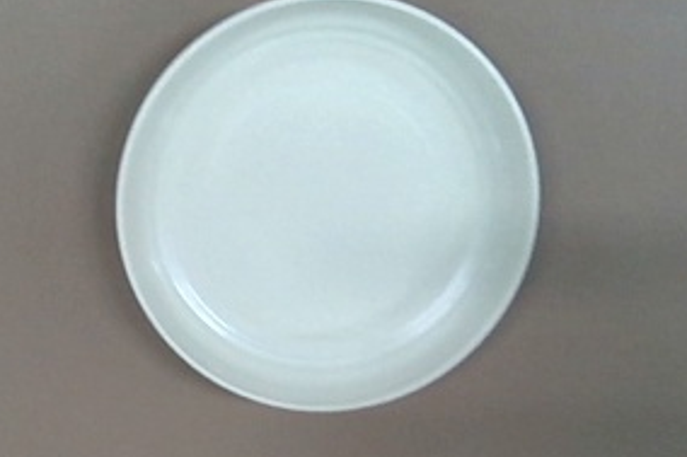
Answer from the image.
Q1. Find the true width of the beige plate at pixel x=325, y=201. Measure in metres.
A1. Probably around 0.198 m.

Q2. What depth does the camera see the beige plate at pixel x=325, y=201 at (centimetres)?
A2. Somewhere near 45.9 cm.

